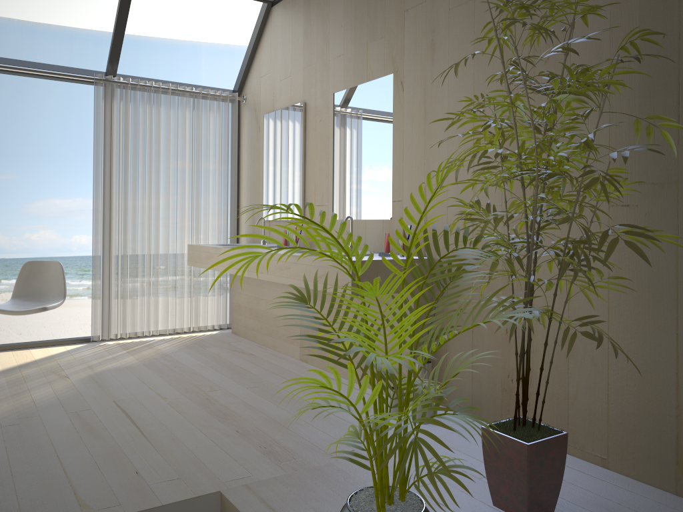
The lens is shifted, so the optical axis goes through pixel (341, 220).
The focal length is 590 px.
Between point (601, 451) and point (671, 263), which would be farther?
point (601, 451)

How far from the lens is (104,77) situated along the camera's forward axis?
4.65 meters

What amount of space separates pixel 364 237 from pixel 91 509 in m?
2.17

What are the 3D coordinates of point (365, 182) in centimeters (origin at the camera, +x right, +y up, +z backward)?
(15, 24, -371)

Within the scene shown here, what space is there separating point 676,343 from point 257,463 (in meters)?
1.63

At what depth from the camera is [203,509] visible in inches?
81.0

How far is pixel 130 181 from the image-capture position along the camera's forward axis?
4750 mm

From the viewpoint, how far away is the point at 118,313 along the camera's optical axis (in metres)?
4.67

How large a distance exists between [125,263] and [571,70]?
3.94 metres

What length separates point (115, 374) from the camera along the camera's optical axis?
3692 mm

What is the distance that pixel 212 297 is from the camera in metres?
5.09

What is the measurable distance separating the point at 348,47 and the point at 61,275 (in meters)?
2.56

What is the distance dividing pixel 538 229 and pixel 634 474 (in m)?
1.05

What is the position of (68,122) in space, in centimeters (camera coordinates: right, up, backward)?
(-641, 231, -1385)

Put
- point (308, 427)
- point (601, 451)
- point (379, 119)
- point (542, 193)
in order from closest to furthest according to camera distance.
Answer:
point (542, 193)
point (601, 451)
point (308, 427)
point (379, 119)

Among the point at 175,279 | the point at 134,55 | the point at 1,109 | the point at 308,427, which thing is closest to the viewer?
the point at 308,427

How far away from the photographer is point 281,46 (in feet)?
15.4

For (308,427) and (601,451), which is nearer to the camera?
(601,451)

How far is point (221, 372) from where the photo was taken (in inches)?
148

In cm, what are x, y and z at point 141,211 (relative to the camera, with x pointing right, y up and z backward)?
(-162, 7, -478)

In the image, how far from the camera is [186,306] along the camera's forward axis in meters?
4.99

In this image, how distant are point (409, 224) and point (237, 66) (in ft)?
42.1

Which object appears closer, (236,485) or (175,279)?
(236,485)
